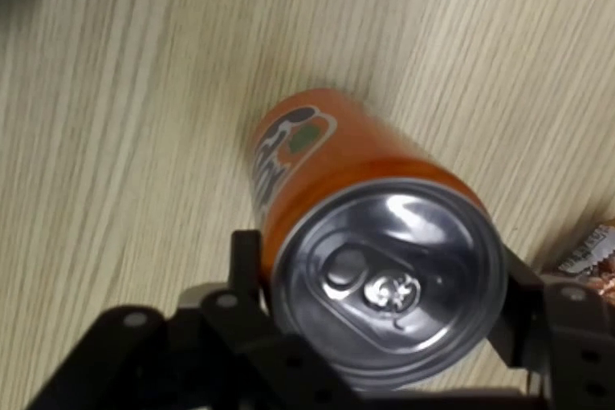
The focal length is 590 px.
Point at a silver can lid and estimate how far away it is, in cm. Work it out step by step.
Pixel: (388, 284)
Edges: (310, 211), (475, 345)
Size in the image = sqrt((475 - 310)^2 + (345 - 211)^2) = 213 px
True size ≈ 5.1 cm
Distance from the camera = focal length * true size / size in the image = 590 * 5.1 / 213 = 14.1 cm
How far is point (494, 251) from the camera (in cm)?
13.6
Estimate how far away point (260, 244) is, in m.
0.15
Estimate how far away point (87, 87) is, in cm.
22.7
